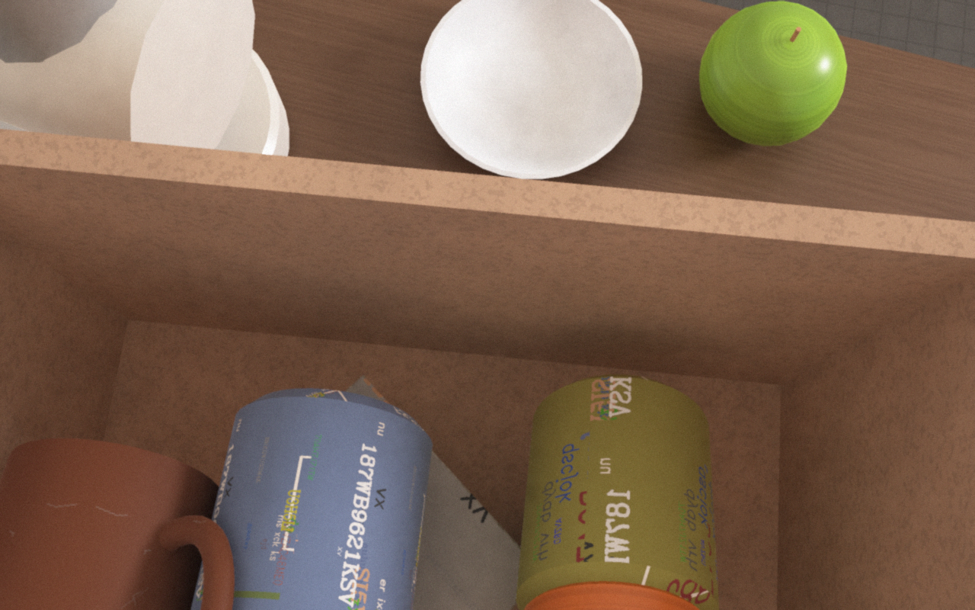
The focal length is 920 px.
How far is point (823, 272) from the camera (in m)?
0.313
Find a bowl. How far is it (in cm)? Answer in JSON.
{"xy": [531, 84], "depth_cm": 54.0}
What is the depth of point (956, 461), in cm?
30.0
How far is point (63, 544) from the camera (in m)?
0.309
